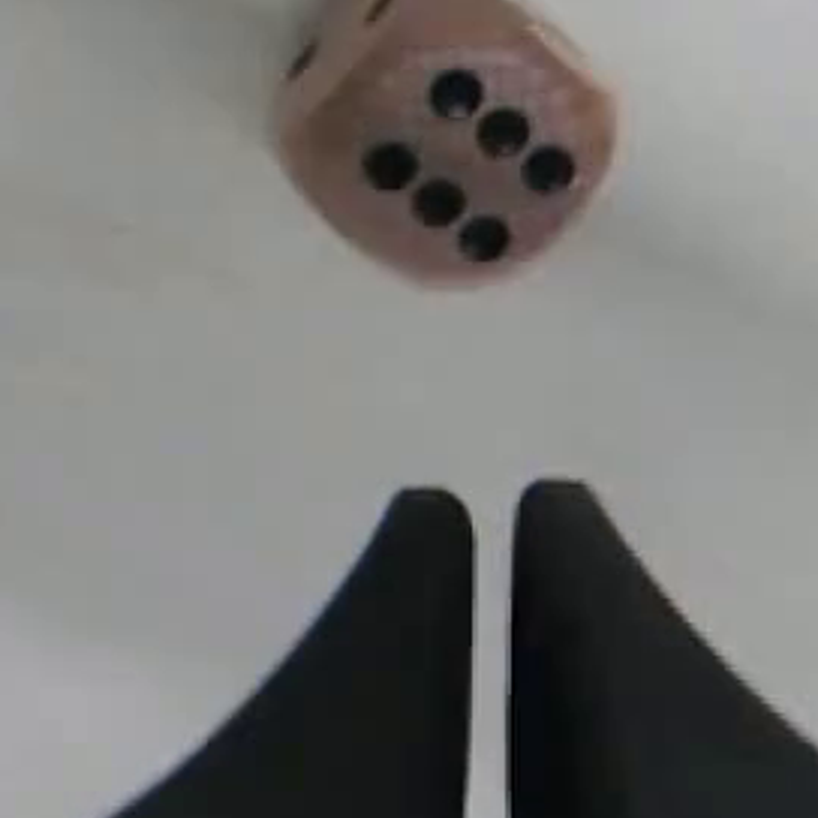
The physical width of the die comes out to 3.5 cm.
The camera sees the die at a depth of 14.7 cm.
